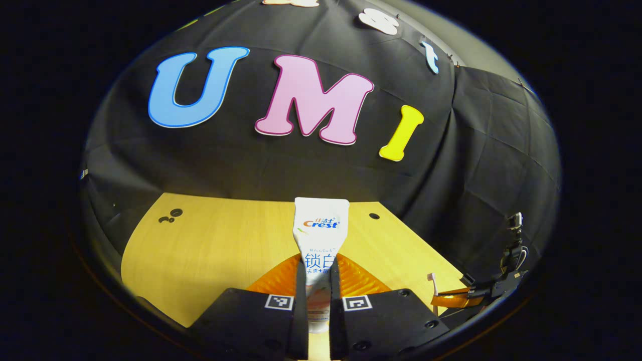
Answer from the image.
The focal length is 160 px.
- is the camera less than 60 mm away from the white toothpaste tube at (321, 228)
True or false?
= false
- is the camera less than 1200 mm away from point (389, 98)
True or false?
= true
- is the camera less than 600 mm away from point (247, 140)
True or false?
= true
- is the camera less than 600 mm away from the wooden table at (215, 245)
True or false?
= true
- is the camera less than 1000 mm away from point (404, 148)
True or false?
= true
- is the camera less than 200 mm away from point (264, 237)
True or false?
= false
